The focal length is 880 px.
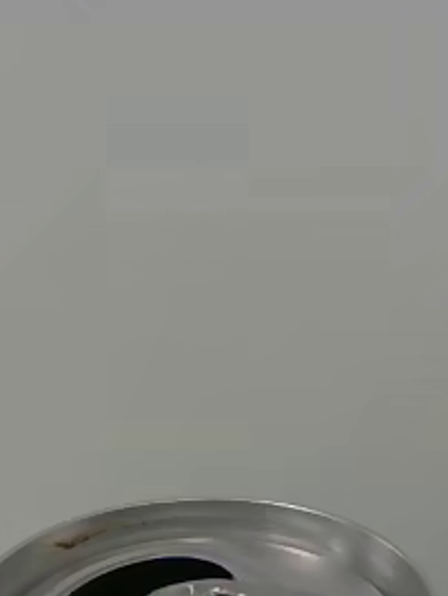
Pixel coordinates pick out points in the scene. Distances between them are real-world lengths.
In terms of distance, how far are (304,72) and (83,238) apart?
15.4cm

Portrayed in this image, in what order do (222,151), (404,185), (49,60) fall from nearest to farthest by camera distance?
(404,185)
(222,151)
(49,60)

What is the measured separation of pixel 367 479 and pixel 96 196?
0.635 feet

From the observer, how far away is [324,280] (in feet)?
1.141

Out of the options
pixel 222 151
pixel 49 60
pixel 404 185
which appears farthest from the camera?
pixel 49 60

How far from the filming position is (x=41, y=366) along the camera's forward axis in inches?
19.20

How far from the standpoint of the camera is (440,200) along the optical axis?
31.1 cm

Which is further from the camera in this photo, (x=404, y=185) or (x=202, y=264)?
(x=202, y=264)

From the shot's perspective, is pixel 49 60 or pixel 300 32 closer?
pixel 300 32

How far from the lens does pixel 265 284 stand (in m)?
0.369

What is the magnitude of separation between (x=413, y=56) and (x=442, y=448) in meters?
0.136

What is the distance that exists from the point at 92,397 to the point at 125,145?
130 mm

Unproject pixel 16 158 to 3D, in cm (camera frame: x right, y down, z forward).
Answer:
(-11.0, -7.2, 47.8)

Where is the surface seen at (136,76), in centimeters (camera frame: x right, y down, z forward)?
(-3.9, -9.6, 40.8)

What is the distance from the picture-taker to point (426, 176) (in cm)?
31.3

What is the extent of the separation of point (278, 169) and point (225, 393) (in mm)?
100

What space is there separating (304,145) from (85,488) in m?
0.232

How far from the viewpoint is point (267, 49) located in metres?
0.356

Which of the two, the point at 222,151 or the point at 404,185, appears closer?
the point at 404,185

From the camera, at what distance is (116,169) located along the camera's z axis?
42.4 centimetres

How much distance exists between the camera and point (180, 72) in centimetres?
38.8

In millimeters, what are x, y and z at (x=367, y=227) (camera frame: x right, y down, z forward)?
(52, -25, 332)

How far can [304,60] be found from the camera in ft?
1.129
